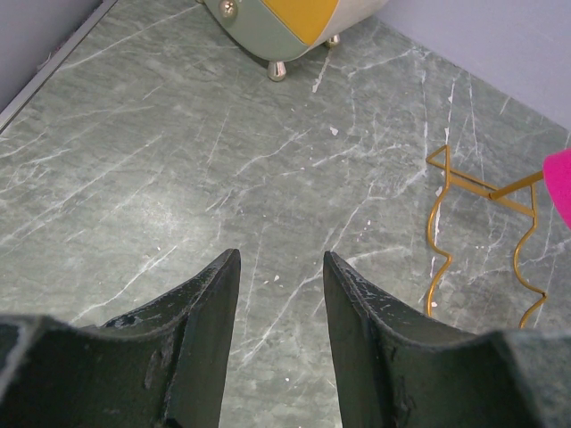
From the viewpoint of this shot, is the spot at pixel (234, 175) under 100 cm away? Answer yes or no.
Yes.
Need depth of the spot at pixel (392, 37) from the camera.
Around 59.1 cm.
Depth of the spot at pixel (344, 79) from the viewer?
Around 51.7 cm.
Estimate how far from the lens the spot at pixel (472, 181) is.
Around 53.0 cm.
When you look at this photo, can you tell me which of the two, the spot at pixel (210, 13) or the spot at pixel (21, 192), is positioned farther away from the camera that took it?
The spot at pixel (210, 13).
